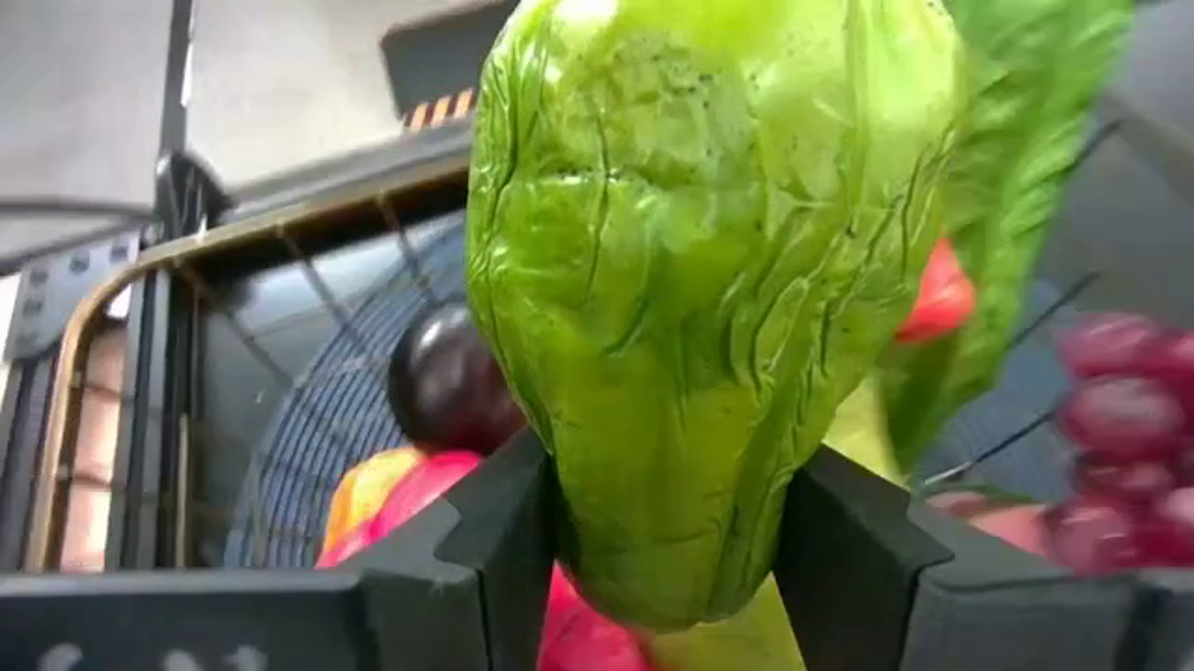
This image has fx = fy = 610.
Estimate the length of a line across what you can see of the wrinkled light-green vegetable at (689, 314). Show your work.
Physical size ≈ 5.8 cm
Opposite edges: (476, 314), (905, 314)
Size in pixels = 905 − 476 = 429 px
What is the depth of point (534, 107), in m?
0.072
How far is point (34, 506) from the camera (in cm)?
25.6
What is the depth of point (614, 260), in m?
0.071
